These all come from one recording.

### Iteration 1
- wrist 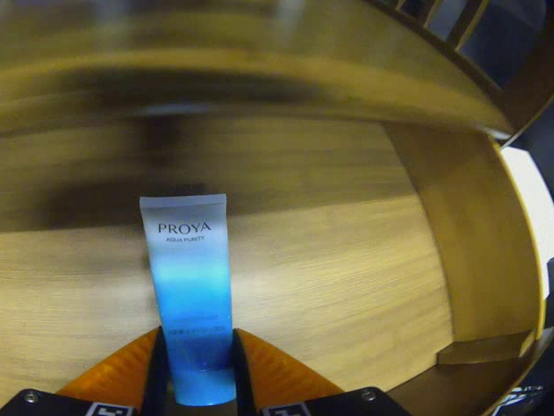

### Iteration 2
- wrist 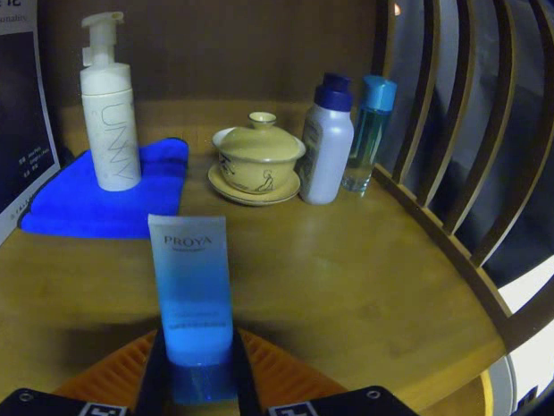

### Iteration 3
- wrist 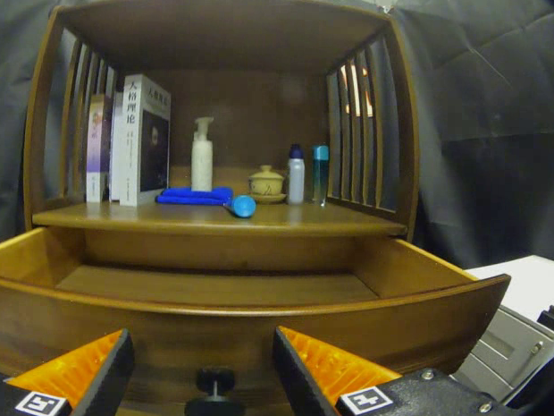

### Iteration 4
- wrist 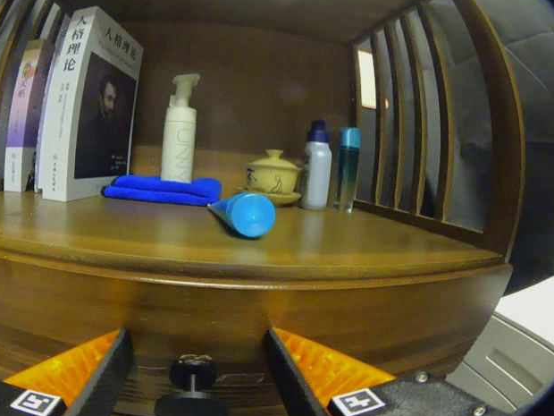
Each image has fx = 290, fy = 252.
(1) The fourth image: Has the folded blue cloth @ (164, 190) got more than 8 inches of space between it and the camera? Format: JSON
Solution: {"estimate": true}
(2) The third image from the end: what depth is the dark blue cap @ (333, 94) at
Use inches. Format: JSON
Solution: {"estimate_in": 8.6}
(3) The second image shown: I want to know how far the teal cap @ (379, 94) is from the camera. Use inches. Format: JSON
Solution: {"estimate_in": 9.7}
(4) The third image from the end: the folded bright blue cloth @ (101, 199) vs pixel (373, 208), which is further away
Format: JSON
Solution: {"estimate": "pixel (373, 208)"}
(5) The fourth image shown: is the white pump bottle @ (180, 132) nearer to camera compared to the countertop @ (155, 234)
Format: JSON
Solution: {"estimate": false}
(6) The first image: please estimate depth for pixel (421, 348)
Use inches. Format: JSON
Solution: {"estimate_in": 8.0}
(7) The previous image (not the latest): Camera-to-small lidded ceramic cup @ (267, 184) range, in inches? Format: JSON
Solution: {"estimate_in": 22.2}
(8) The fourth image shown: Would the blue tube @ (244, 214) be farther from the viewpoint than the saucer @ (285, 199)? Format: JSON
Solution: {"estimate": false}
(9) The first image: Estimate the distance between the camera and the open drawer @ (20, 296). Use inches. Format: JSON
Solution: {"estimate_in": 4.5}
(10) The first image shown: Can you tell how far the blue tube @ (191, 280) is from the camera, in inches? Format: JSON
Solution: {"estimate_in": 4.5}
